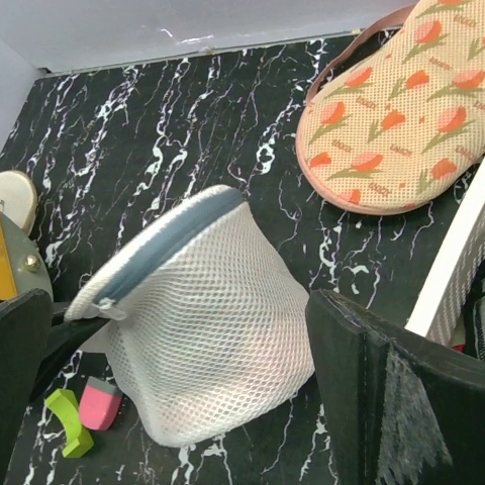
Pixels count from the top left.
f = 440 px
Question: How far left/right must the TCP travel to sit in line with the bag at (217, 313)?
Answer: right: 1.9 centimetres

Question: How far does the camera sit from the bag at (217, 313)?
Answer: 26.5 centimetres

